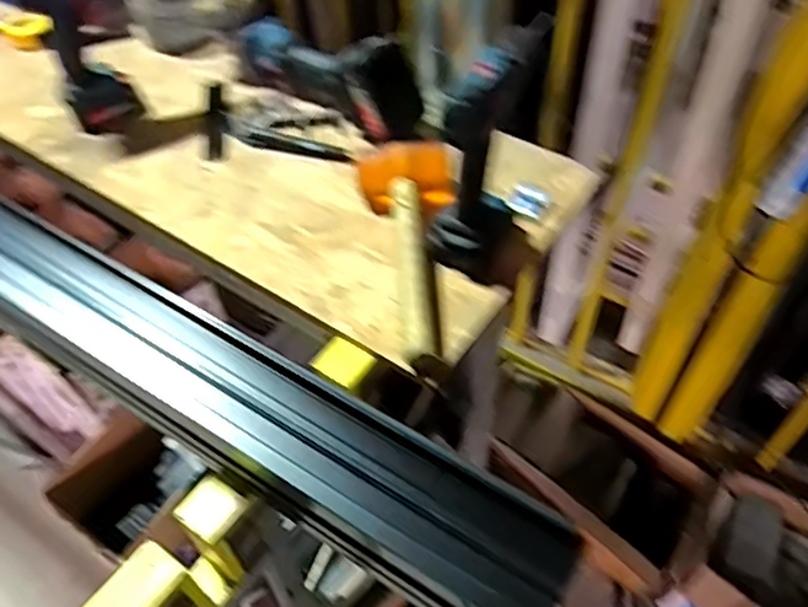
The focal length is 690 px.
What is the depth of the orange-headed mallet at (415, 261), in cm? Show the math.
Opposite edges: (399, 142), (439, 381)
True size ≈ 25.4 cm
Size in pixels = √((439 − 399)² + (381 − 142)²) = 242 px
Distance from the camera = focal length × true size / size in pixels = 690 × 25.4 / 242 = 72.4 cm
